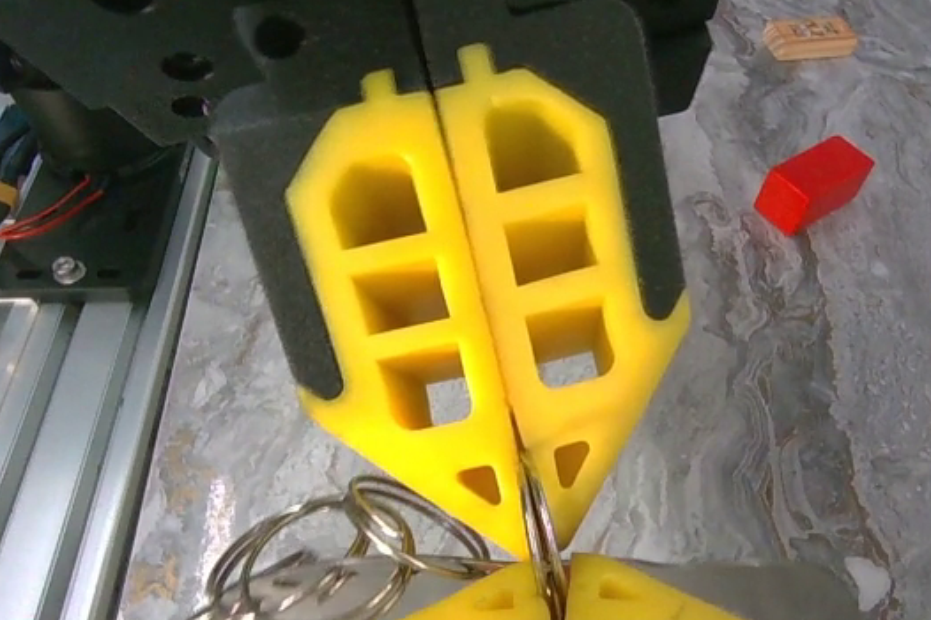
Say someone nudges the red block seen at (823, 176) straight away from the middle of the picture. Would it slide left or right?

Right

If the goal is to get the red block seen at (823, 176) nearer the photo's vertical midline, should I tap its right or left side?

Right

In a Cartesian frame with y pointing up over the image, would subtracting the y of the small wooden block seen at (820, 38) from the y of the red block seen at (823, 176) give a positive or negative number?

Negative

